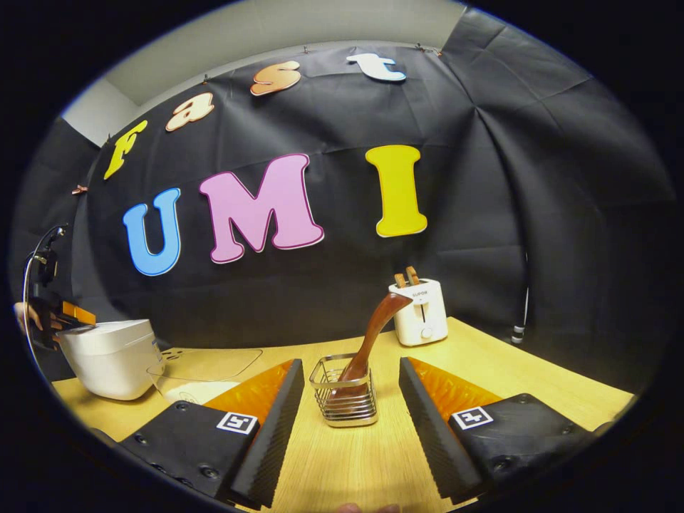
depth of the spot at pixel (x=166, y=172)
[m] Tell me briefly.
Depth: 0.604 m.
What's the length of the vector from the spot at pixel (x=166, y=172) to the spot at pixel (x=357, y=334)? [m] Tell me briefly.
Just about 0.964 m.
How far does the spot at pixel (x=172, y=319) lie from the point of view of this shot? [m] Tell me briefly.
Maybe 0.665 m.
